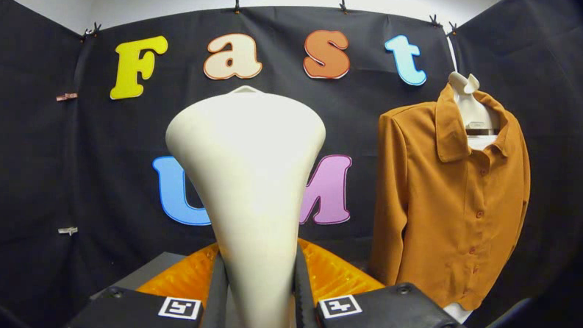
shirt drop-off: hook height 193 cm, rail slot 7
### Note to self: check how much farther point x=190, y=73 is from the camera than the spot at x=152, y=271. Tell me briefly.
Something like 0.408 meters.

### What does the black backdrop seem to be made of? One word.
Fabric

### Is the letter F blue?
No, it's yellow.

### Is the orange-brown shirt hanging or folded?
It is hanging up.

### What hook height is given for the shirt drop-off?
193 cm

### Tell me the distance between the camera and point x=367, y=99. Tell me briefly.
The camera is 0.965 meters from point x=367, y=99.

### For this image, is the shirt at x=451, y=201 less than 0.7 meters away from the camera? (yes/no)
Yes.

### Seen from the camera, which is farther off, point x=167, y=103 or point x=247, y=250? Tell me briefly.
My answer is point x=167, y=103.

